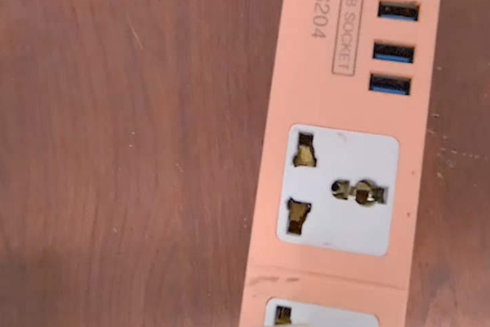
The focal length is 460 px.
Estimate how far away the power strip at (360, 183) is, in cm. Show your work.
Physical size ≈ 5.5 cm
Opposite edges: (259, 172), (418, 190)
Apparent size = √((418 − 259)² + (190 − 172)²) = 160 px
Distance = focal length × physical size / apparent size = 460 × 5.5 / 160 = 15.8 cm
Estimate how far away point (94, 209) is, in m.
0.182
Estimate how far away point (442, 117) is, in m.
0.177
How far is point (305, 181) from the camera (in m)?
0.157
